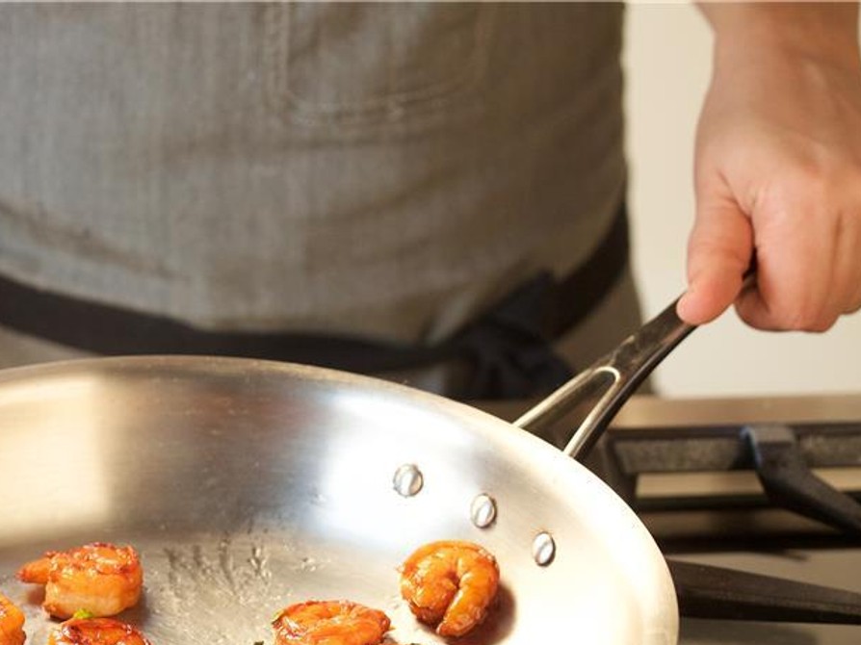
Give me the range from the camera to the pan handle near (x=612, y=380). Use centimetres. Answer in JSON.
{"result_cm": 78.6}
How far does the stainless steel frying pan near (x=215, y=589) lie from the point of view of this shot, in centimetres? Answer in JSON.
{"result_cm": 79.2}
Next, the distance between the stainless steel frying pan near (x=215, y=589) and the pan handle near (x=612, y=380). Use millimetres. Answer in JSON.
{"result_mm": 150}
